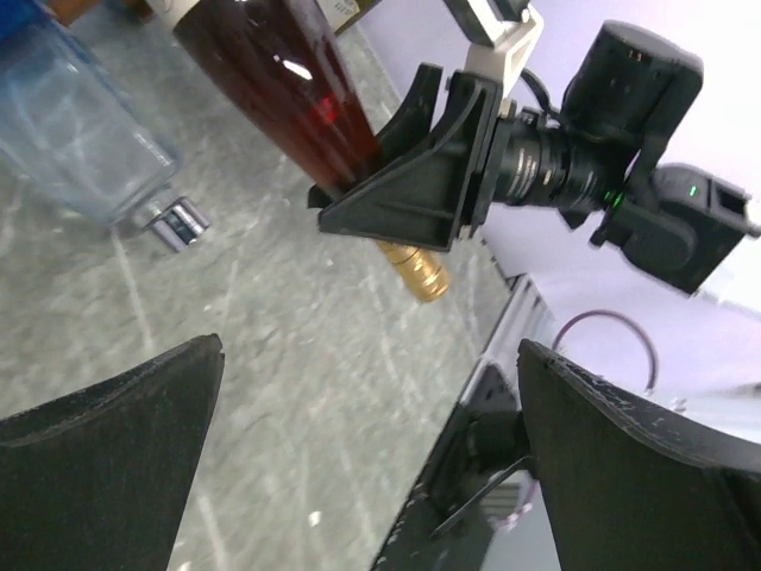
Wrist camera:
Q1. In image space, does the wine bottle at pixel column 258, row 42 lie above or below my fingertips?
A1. The wine bottle at pixel column 258, row 42 appears above the fingertips in the camera image.

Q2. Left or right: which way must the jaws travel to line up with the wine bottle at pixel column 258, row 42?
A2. I'm going with left.

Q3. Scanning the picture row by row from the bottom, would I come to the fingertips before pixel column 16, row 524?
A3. No.

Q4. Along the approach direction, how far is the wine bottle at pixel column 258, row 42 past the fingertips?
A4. 0.174 m more.

